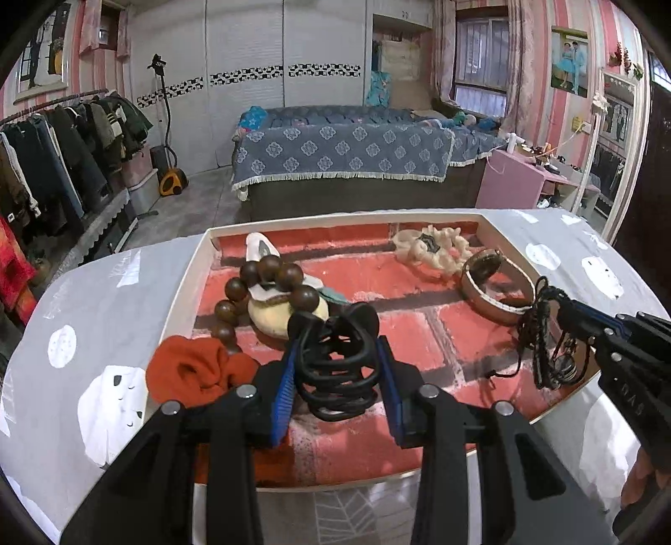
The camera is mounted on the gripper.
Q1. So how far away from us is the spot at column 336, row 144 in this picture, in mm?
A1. The depth is 1236 mm.

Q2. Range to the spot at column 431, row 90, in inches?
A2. 105.9 in from the camera.

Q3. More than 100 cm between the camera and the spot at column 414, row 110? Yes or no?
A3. Yes

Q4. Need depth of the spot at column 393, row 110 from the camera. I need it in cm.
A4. Depth: 270.4 cm.

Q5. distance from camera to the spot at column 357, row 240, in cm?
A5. Its depth is about 28.6 cm.

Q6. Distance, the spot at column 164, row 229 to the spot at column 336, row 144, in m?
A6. Around 1.577 m.

